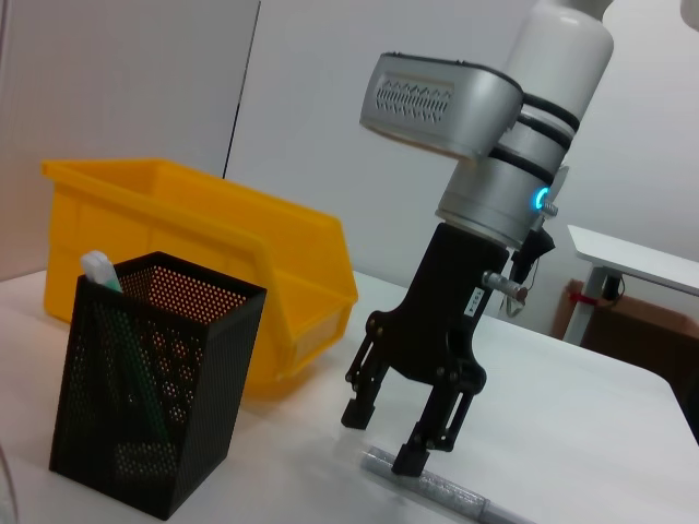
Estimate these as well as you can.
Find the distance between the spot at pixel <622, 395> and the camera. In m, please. 0.673 meters
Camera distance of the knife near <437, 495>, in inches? 16.0 inches
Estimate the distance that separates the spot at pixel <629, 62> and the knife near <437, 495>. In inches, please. 94.8 inches
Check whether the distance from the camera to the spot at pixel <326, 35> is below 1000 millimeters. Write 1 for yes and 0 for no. 1
